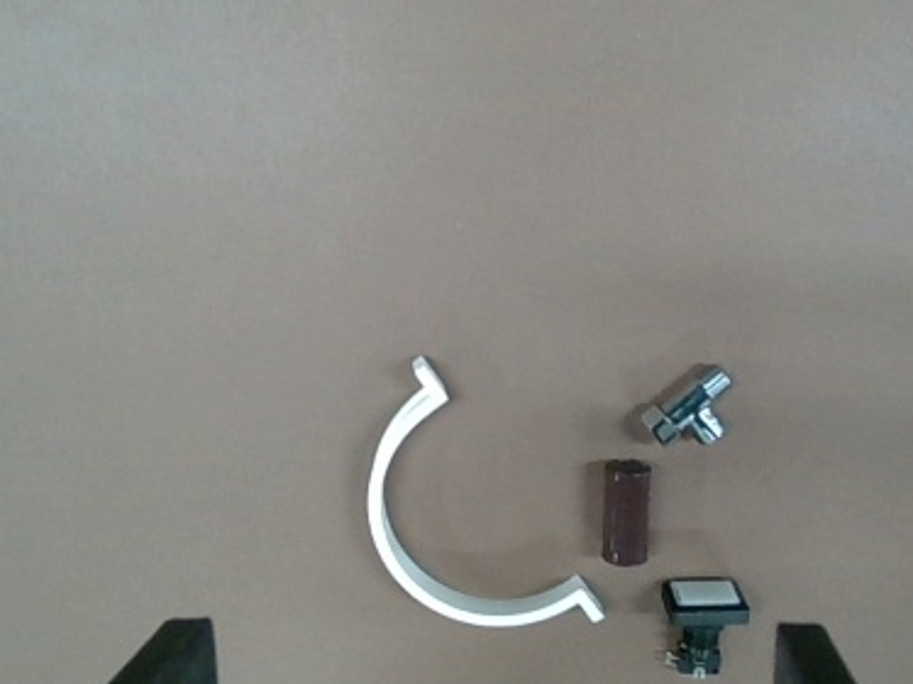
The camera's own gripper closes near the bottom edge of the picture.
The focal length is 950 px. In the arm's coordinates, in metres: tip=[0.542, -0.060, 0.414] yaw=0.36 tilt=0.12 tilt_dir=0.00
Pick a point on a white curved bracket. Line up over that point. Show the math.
White curved bracket: at (479, 611)
Where the gripper would land: (464, 334)
Gap right in the image ~ 0.003 m
Gap up in the image ~ -0.173 m
Image right, in the arm's axes = (cos(yaw), sin(yaw)) = (cos(0.36), sin(0.36)) = (0.936, 0.352)
Image up, in the arm's axes = (-sin(yaw), cos(yaw)) = (-0.352, 0.936)
Move = gap right * image right + gap up * image up = 0.003 * (0.936, 0.352) + (-0.173) * (-0.352, 0.936) = (0.064, -0.161) m
Target = tip + move = (0.542, -0.060) + (0.064, -0.161) = (0.606, -0.221) m
Length of the move = sqrt(0.064**2 + (-0.161)**2) = 0.173 m
Lined up before the move (within 0.02 m)? 0.173 >= 0.02, so no
